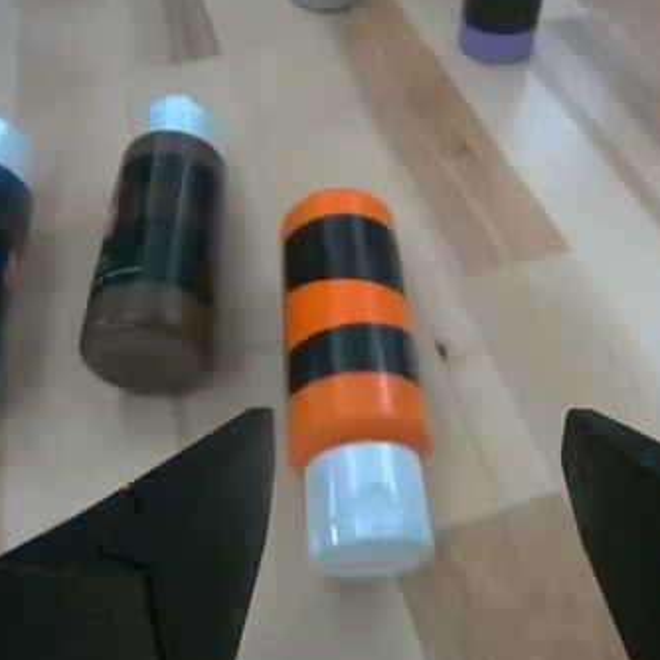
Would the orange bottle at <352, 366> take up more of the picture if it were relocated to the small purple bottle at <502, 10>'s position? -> no
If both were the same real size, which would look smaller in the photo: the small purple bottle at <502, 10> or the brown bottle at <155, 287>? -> the small purple bottle
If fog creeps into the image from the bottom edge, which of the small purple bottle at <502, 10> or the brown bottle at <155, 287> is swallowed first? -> the brown bottle
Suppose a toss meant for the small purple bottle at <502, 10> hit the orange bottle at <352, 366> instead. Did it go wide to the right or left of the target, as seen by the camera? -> left
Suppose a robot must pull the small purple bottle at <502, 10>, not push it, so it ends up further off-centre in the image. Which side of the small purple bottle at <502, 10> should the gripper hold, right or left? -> right
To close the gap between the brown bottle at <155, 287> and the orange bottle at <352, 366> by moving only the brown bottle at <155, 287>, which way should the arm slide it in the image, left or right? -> right
